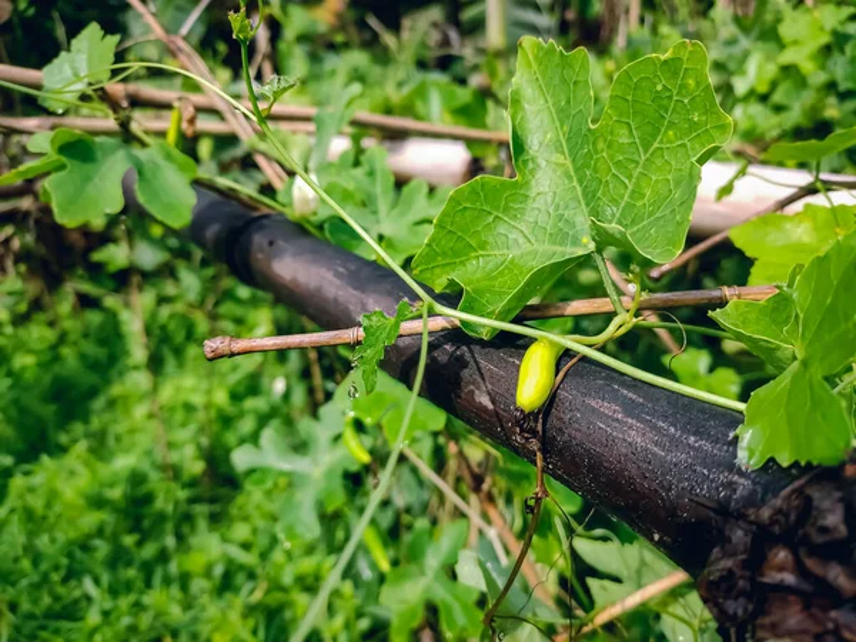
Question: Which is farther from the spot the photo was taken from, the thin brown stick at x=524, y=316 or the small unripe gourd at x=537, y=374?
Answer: The farther one is the thin brown stick.

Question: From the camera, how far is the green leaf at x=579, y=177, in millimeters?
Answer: It's about 244 mm away.

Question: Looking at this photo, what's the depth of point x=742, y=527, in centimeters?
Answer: Estimated at 17.8 cm.

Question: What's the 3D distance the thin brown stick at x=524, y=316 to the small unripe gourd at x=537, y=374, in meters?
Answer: roughly 0.046 m

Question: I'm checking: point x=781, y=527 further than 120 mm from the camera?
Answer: Yes.

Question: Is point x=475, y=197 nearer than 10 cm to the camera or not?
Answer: No.

